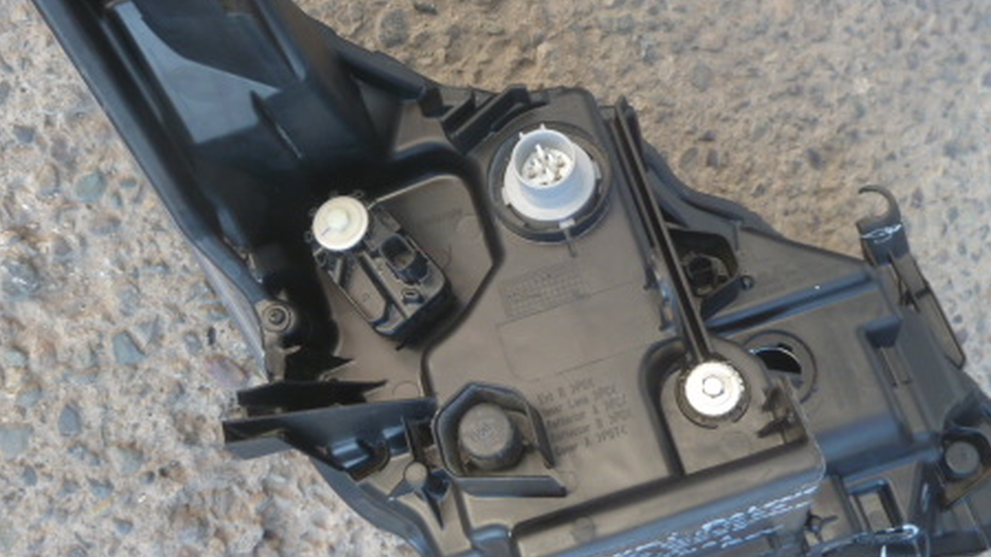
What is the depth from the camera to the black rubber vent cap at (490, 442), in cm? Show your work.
Opposite edges: (489, 403), (489, 472)
True size parallel to the image plane: about 3.9 cm
Size in pixels = 472 - 403 = 69 px
Focal length: about 1020 px
Depth = focal length * true size / size in pixels = 1020 * 3.9 / 69 = 57.7 cm
